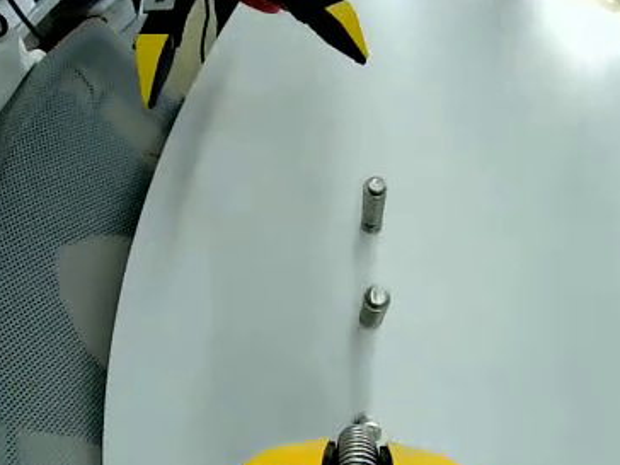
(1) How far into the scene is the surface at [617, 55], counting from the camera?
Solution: Roughly 391 mm
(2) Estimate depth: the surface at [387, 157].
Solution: Roughly 307 mm
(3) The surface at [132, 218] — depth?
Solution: Roughly 330 mm
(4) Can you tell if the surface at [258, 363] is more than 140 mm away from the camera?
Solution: Yes
